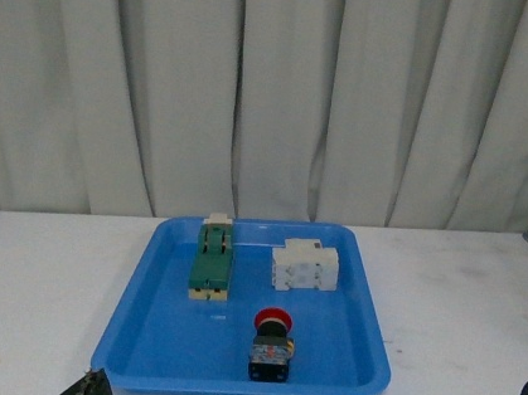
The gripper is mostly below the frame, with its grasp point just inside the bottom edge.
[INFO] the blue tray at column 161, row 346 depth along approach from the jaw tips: 32.5 centimetres
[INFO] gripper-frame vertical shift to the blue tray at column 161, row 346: down 25.1 centimetres
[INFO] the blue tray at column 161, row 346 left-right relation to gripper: left
